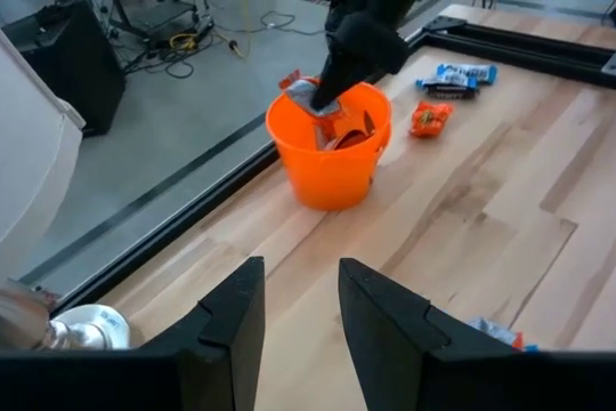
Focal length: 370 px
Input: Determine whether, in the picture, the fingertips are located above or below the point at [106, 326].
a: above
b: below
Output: a
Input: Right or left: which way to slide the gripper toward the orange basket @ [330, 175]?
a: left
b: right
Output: b
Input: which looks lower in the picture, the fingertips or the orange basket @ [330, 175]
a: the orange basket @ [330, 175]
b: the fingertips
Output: b
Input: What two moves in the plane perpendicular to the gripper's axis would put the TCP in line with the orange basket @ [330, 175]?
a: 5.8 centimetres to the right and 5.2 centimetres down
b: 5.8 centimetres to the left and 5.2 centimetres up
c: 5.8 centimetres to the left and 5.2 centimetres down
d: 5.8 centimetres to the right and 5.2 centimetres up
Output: a
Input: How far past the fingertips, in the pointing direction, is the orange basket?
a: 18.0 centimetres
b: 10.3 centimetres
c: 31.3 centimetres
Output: c
